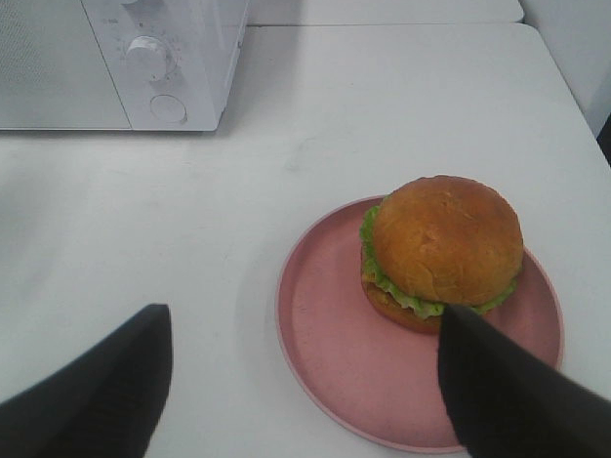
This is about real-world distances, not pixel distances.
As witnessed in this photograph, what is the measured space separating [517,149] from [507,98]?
0.296 ft

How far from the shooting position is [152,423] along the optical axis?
0.357ft

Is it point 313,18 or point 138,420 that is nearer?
point 138,420

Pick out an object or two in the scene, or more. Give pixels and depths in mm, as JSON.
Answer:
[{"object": "burger", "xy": [443, 244], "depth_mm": 305}, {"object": "pink plate", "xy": [326, 328], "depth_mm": 383}]

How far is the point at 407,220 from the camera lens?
316 millimetres

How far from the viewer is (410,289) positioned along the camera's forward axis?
1.057ft

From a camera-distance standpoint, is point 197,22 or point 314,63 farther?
point 314,63

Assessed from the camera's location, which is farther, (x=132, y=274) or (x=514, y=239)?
(x=132, y=274)

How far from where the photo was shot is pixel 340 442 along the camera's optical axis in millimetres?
337

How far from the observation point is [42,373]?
375mm

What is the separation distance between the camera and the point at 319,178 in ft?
1.628

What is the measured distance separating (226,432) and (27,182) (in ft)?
1.112

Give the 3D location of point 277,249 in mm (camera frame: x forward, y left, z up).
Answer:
(441, 25, -18)

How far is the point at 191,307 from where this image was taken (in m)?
0.406

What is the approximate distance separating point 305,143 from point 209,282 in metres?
0.195

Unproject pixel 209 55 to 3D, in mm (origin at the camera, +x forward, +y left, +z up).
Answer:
(479, 95, 172)

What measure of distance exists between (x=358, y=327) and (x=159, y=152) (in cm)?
29.3

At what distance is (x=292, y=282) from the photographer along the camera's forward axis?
0.398 m
